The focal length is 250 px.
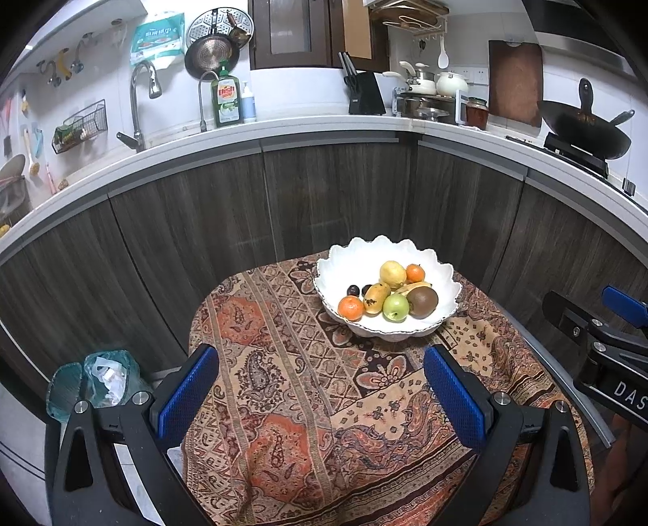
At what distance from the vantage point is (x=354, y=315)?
1.409 feet

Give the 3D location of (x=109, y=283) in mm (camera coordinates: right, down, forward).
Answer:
(-597, 26, 515)

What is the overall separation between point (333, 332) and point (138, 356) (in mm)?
749

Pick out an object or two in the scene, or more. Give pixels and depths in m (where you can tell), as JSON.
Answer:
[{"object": "sink faucet", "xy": [134, 102]}, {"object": "knife block", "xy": [367, 95], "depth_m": 0.915}, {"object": "green bag", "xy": [97, 384]}, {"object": "brown kiwi", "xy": [422, 302], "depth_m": 0.425}, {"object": "white scalloped bowl", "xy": [442, 279], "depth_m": 0.478}, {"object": "dish soap bottle", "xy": [227, 99], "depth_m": 0.735}]

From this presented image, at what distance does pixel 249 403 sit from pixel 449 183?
0.667 meters

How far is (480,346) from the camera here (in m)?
0.379

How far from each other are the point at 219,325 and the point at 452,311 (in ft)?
1.401

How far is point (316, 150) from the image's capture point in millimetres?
573

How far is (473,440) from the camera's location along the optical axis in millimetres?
58

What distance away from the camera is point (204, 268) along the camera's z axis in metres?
0.631

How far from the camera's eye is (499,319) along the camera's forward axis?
1.333ft

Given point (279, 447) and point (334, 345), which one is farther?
point (334, 345)

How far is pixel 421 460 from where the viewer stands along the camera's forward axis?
0.242m

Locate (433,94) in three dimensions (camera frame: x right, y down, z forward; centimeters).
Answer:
(53.3, -85.5, 85.8)

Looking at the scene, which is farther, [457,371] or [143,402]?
[457,371]

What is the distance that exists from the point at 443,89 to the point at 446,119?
0.156m

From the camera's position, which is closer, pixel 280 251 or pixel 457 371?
pixel 457 371

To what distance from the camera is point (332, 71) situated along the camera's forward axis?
88.8cm
